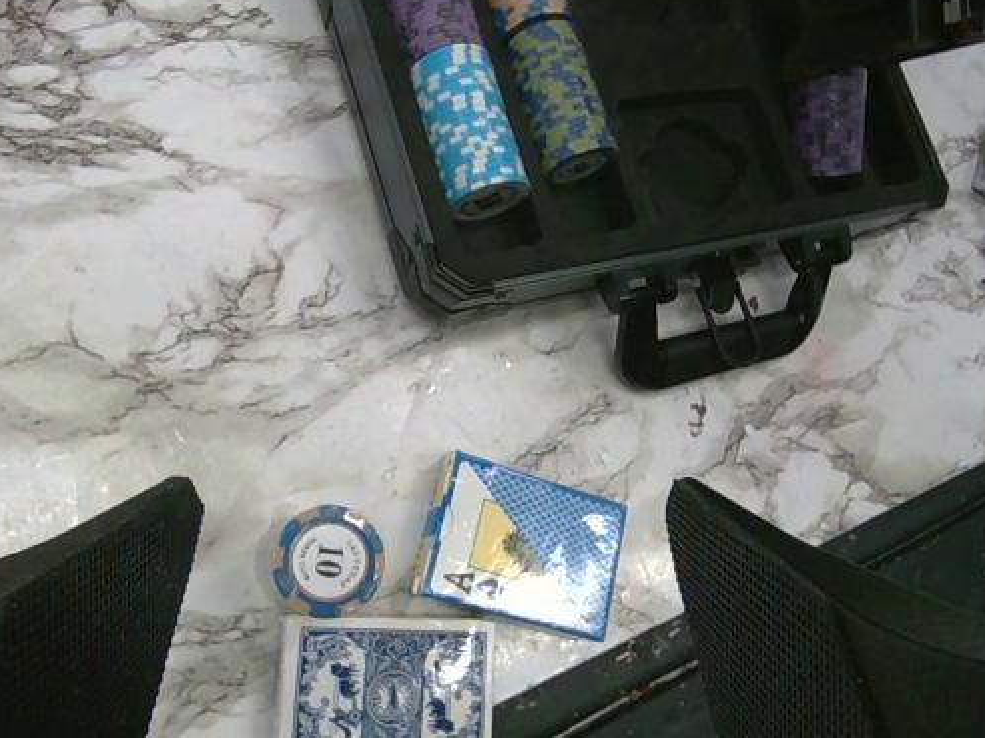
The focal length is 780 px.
(1) tcp to the handle at (653, 366) along the approach axis, how far
[cm]
Solution: Moving straight along its axis, the tool tip reaches the level of the handle at (653, 366) after 18 cm.
(2) what's the side-to-side gap from the fingers to the handle at (653, 366)
[cm]
Solution: The left/right displacement of the handle at (653, 366) relative to the tool tip is 10 cm to the right.
